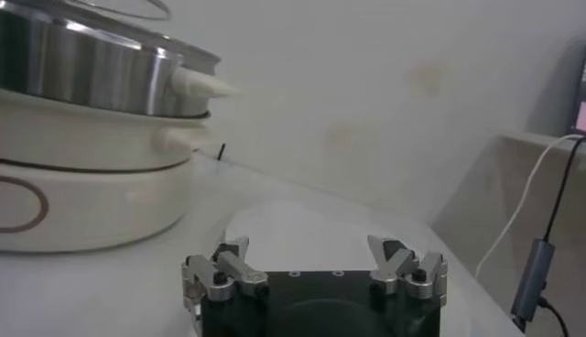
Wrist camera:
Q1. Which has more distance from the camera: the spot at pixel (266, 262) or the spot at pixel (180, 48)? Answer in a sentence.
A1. The spot at pixel (266, 262) is deeper.

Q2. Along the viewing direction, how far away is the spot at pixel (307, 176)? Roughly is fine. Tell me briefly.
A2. 74 centimetres or so.

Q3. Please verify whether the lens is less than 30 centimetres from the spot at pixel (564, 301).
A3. No

